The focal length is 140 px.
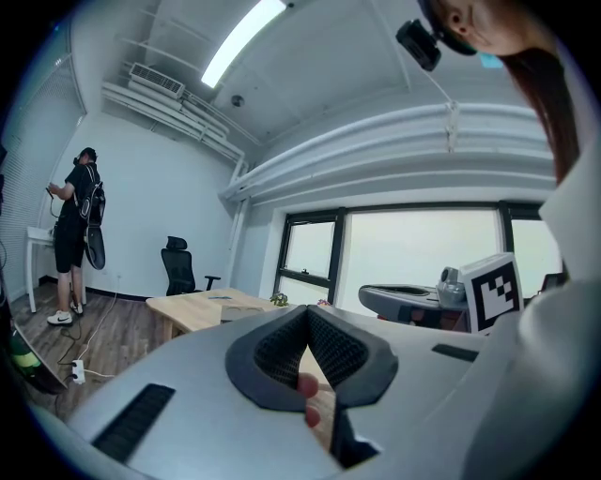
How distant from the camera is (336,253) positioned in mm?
1504

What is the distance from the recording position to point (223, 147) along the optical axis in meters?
1.943

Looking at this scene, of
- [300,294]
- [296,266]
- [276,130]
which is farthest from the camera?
[276,130]

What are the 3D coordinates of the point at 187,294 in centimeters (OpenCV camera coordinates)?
(-78.9, 39.0, 77.8)

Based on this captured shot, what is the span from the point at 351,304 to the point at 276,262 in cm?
115.9

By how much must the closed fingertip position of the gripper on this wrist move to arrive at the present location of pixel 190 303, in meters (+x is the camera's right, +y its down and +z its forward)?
(-0.676, 0.336, 0.561)

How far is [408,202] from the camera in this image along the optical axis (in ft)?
3.887

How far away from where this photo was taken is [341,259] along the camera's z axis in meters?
1.500

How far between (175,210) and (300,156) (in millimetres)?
2077

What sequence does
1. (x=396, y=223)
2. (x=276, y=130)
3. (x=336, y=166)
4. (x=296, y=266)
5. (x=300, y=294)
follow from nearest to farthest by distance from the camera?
(x=336, y=166) → (x=396, y=223) → (x=300, y=294) → (x=296, y=266) → (x=276, y=130)

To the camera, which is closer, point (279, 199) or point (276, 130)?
point (279, 199)

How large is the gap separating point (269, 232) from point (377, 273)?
1421mm

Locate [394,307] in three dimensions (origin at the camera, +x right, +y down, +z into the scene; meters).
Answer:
(0.104, 0.079, 0.133)

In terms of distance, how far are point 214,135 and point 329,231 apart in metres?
2.247

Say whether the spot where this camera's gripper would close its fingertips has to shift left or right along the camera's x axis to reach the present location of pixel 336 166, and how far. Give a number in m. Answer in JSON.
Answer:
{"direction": "right", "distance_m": 0.299}

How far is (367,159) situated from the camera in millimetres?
1019

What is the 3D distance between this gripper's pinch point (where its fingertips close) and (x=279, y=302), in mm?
823

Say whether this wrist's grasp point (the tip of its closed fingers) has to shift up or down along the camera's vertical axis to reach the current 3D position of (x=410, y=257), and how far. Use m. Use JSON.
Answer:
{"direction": "down", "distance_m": 0.128}

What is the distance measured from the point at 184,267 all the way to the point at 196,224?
2.609 ft

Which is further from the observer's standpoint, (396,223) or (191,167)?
(191,167)

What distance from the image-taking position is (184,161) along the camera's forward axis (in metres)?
1.759

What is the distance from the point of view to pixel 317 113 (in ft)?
5.691

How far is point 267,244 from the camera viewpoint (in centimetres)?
191.6

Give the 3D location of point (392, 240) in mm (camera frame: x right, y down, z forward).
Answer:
(904, 23, 1275)

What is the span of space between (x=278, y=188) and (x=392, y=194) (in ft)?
4.602

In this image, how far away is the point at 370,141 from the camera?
2.900 feet
